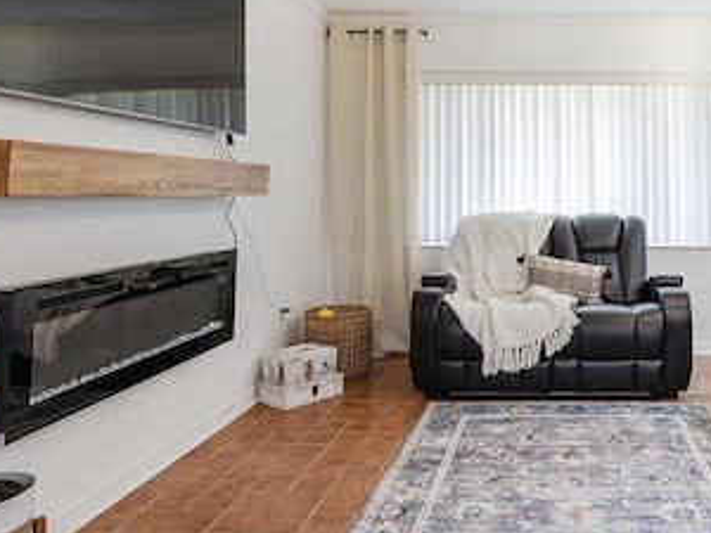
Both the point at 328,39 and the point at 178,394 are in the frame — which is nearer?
the point at 178,394

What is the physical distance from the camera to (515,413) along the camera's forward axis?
3.26 metres

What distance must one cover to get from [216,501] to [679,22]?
4.26 metres

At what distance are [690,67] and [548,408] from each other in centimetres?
282

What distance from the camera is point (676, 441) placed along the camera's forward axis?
8.70ft

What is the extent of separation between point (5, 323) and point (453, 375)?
7.18 ft

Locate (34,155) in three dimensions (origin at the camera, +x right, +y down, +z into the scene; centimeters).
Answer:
(-87, -33, 201)

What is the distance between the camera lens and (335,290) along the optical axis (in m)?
4.81

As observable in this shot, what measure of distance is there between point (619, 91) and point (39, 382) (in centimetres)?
399

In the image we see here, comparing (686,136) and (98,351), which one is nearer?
(98,351)

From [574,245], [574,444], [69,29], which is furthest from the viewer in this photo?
[574,245]

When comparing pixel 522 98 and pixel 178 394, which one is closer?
pixel 178 394

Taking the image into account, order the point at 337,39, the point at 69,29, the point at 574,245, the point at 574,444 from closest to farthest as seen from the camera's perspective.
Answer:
the point at 69,29 → the point at 574,444 → the point at 574,245 → the point at 337,39

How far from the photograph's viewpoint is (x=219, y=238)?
3373 mm

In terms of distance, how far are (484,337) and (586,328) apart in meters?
0.59

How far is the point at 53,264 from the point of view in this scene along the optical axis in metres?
2.32

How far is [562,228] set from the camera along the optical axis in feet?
13.0

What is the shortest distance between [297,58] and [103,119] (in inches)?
78.4

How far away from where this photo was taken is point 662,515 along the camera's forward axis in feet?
6.68

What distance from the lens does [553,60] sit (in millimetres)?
4370

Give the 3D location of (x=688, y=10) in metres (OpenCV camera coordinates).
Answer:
(2.38, -1.84, 3.90)

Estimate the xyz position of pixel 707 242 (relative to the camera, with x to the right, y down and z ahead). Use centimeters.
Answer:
(269, -18, 418)

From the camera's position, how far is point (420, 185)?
4699mm
